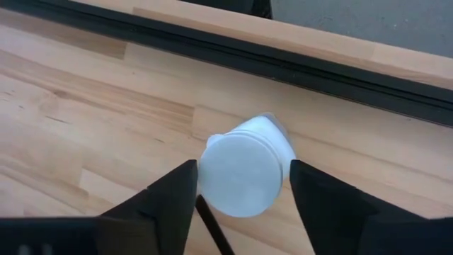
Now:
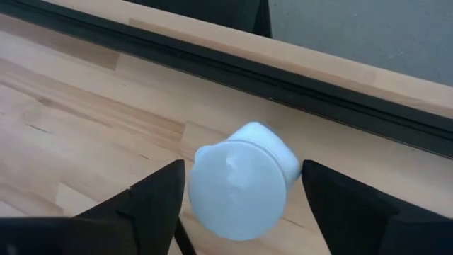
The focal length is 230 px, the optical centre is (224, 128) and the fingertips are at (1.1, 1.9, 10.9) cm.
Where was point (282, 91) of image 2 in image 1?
[285, 71]
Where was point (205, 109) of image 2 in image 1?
[213, 92]
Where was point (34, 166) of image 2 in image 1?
[56, 154]
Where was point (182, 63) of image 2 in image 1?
[189, 49]
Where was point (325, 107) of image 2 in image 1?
[326, 84]
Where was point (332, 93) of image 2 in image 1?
[332, 71]
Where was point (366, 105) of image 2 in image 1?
[365, 80]
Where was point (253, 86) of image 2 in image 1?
[257, 67]
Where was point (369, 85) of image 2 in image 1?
[368, 60]
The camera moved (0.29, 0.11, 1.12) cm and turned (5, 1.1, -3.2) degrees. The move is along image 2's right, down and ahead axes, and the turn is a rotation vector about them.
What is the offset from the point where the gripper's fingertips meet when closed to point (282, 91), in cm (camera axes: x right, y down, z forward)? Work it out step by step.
Same point in image 1: (285, 71)
Lens distortion: small
Without the rotation = (285, 71) rotated by (-5, -1.1, 3.2) degrees = (282, 95)
Disparity in y = 95 - 91 = 4 px, too small to triangulate
Depth by eye: about 15.1 cm
Right of the camera = (x - centre x) * depth / focal length = (282 - 224) * 15.1 / 230 = 3.8 cm
Down from the camera = (y - centre y) * depth / focal length = (91 - 128) * 15.1 / 230 = -2.4 cm
From the fingertips = (right, down, depth) - fingertips = (3.8, -2.4, 15.1) - (1.1, 1.9, 10.9) = (2.7, -4.3, 4.2) cm
Between the fingers? no
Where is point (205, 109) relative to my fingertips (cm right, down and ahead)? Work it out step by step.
Same point in image 1: (213, 92)
Lens distortion: small
Without the rotation = (213, 92) rotated by (-5, -1.1, 3.2) degrees = (210, 112)
Disparity in x = 210 - 205 = 5 px, too small to triangulate
Depth by eye: about 17.6 cm
Right of the camera = (x - centre x) * depth / focal length = (205 - 224) * 17.6 / 230 = -1.5 cm
Down from the camera = (y - centre y) * depth / focal length = (109 - 128) * 17.6 / 230 = -1.5 cm
From the fingertips = (right, down, depth) - fingertips = (-1.5, -1.5, 17.6) - (1.1, 1.9, 10.9) = (-2.6, -3.4, 6.7) cm
Between the fingers? no
